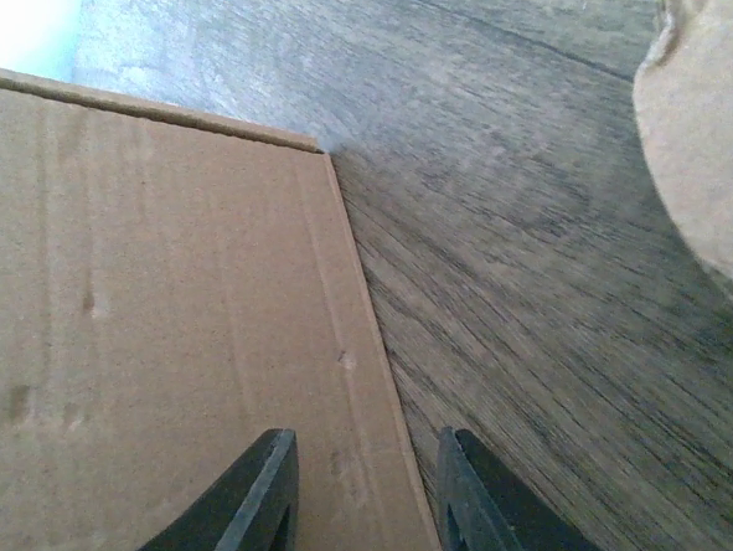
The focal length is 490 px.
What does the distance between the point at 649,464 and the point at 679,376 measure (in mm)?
16

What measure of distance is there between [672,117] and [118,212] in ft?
0.33

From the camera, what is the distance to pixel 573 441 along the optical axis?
0.301ft

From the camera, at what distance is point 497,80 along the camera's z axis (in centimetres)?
10.8

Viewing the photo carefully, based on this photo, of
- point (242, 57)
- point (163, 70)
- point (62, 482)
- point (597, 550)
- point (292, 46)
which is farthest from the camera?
point (163, 70)

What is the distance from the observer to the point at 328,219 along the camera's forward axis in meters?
0.14

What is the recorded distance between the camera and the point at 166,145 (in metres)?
0.12

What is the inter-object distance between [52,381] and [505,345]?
0.283 feet

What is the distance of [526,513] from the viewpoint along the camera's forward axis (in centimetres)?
6.2

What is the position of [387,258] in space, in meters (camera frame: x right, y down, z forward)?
(0.006, -0.005, 0.132)

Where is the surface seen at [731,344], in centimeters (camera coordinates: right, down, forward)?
(5.6, 1.1, 7.4)

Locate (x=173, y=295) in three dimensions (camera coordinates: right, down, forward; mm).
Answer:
(-40, 4, 100)

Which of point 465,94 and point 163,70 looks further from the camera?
point 163,70

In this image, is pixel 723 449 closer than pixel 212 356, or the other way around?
pixel 723 449

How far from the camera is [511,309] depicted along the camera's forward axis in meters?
0.10

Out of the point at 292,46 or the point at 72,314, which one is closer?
the point at 72,314

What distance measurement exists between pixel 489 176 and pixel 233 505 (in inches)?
3.26

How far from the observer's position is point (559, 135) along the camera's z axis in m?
0.10

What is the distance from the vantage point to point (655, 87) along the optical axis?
6.8cm

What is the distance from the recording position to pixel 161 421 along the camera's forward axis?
0.286 feet

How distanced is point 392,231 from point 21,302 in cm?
8.5

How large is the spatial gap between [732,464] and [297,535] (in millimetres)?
75

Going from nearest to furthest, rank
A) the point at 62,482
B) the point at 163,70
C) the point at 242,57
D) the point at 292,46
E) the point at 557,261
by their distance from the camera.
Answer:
the point at 62,482 < the point at 557,261 < the point at 292,46 < the point at 242,57 < the point at 163,70
